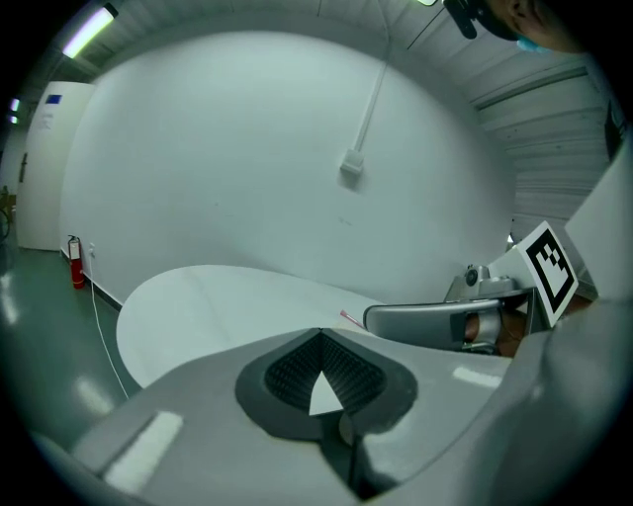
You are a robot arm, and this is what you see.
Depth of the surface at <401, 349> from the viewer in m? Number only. 0.073
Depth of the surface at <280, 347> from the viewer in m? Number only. 0.079
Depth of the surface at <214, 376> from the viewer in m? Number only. 0.044
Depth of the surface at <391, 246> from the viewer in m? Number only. 0.736
